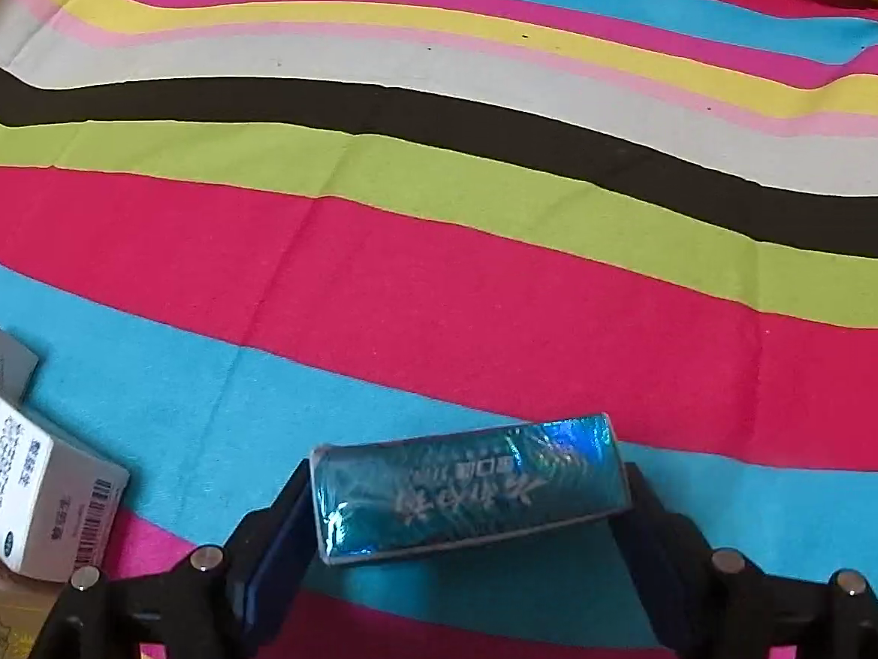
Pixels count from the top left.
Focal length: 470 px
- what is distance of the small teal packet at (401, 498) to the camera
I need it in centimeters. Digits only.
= 8.6
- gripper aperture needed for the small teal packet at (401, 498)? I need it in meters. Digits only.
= 0.022
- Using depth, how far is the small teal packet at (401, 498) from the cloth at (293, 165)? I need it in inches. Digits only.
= 6.5
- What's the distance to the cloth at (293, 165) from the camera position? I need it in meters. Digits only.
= 0.189
